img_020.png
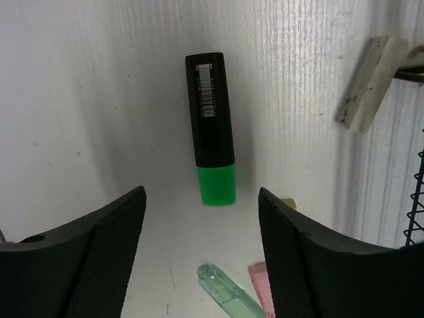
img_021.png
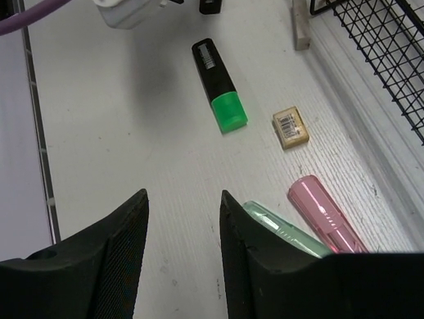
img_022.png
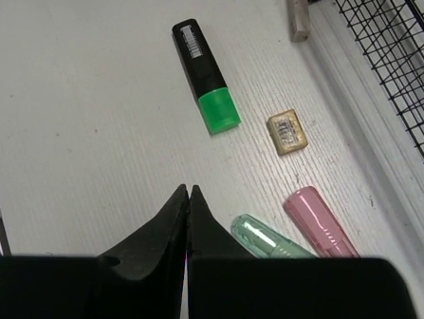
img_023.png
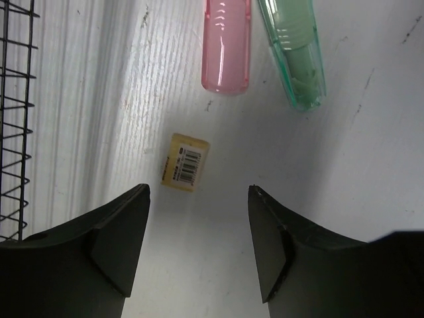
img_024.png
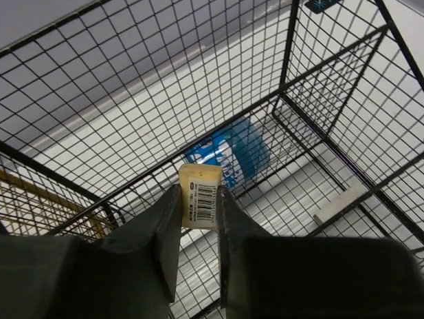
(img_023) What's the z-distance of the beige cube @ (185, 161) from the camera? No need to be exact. About 0.16 metres.
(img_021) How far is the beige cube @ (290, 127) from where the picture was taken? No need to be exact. Roughly 0.29 metres from the viewpoint.
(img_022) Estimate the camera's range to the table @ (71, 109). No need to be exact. I'd say 0.33 metres.
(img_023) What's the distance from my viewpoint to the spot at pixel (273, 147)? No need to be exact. The depth is 0.17 metres.
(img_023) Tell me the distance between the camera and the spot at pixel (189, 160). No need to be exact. Looks like 0.16 metres.
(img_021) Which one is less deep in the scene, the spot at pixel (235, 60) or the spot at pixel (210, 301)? That would be the spot at pixel (210, 301).
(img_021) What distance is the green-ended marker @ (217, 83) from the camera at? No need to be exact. It's roughly 0.31 metres from the lens.
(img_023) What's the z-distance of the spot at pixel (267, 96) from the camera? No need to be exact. 0.16 metres or so.
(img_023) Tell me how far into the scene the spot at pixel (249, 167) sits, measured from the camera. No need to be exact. Estimated at 0.17 metres.
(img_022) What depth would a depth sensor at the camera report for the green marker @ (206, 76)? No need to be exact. 0.31 metres or so.
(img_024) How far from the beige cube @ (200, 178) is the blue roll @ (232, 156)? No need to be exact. Looks like 0.12 metres.
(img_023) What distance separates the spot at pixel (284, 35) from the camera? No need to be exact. The camera is 0.14 metres from the spot at pixel (284, 35).
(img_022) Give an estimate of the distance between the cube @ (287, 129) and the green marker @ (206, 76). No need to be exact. It's about 0.08 metres.
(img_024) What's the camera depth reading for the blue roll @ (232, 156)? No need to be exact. That's 0.25 metres.
